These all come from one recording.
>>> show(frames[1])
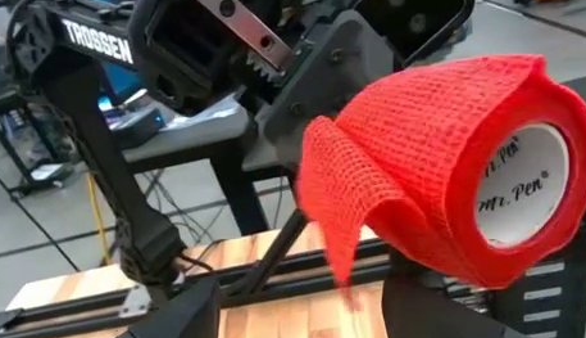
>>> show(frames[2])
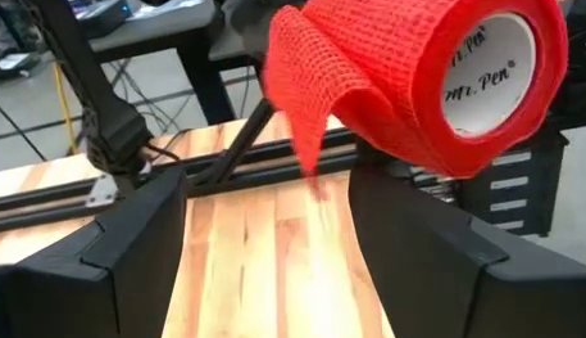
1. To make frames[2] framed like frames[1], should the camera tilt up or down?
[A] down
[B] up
[B] up
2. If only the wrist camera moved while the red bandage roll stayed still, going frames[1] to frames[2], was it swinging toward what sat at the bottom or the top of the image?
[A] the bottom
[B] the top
[A] the bottom
